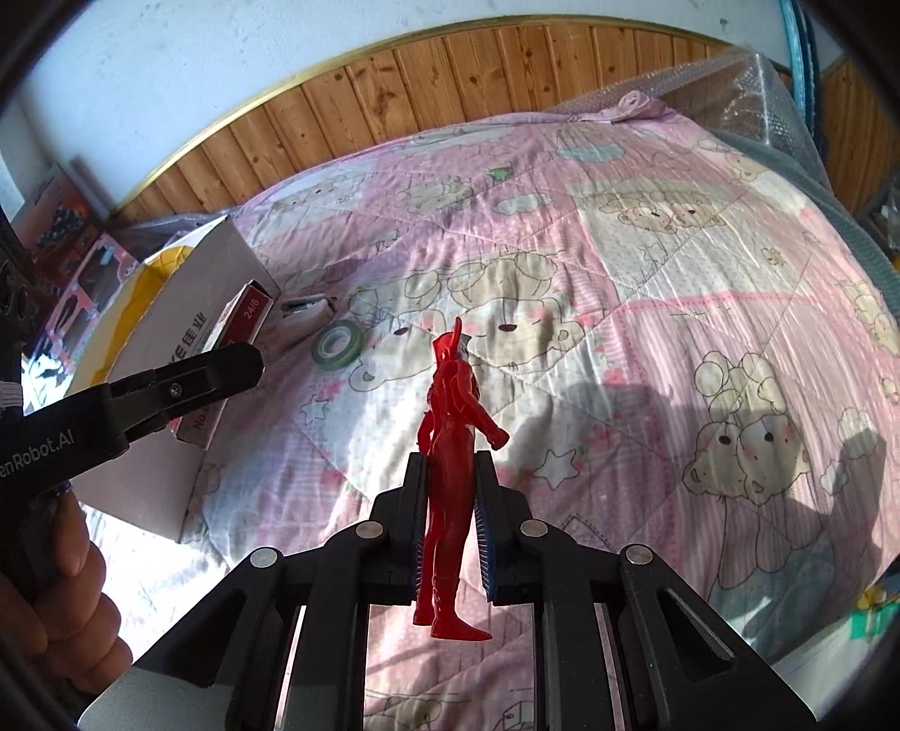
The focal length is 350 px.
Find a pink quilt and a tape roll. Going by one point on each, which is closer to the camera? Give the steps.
Pink quilt: pixel (685, 356), depth ≈ 20.4 cm
Tape roll: pixel (338, 343), depth ≈ 29.2 cm
Depths: 20.4 < 29.2
Answer: pink quilt
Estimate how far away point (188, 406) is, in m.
0.093
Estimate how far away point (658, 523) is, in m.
0.155
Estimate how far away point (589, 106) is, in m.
0.483
